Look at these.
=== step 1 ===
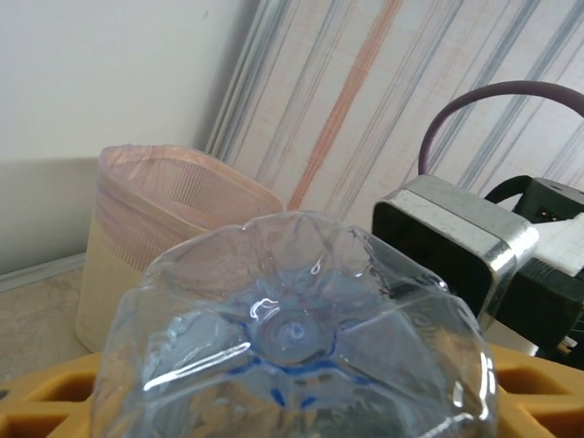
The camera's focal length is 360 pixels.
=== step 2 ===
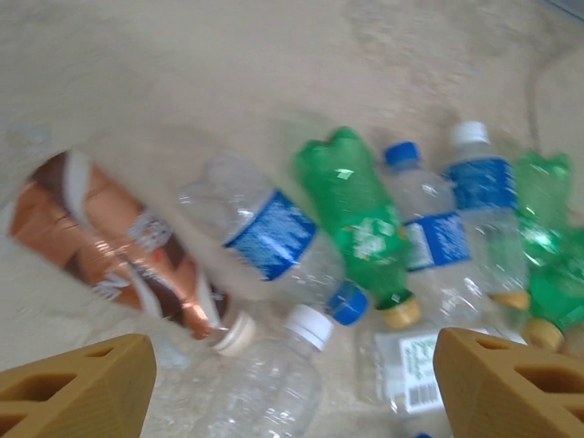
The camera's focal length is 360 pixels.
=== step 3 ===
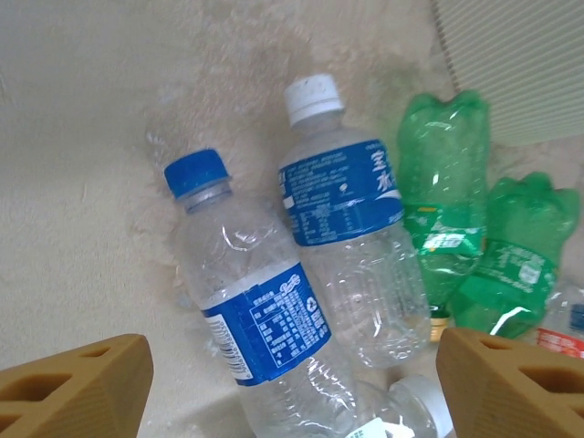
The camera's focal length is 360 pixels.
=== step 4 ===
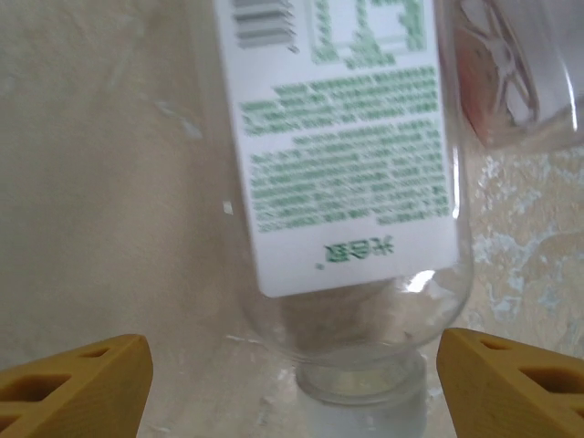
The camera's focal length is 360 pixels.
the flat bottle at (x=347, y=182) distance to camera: 0.089 metres
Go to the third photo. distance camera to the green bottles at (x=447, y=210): 0.215 metres
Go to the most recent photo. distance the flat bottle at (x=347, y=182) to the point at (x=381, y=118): 0.018 metres
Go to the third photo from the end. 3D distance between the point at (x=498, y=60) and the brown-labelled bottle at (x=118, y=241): 0.488 metres
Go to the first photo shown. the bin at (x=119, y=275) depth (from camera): 0.472 metres
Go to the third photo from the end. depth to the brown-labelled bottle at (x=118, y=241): 0.193 metres
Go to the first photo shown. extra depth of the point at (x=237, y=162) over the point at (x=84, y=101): 0.273 metres
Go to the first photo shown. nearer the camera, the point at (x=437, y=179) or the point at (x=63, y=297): the point at (x=437, y=179)
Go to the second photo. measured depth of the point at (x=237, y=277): 0.273 metres
